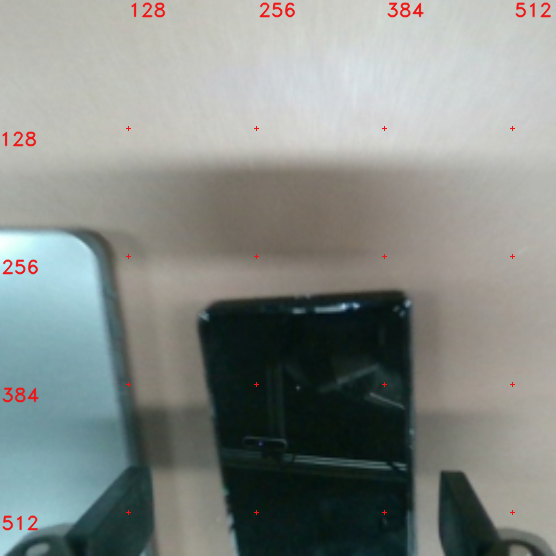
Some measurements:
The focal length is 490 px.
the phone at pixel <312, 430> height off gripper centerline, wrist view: up 0.02m
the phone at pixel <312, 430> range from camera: 0.16m
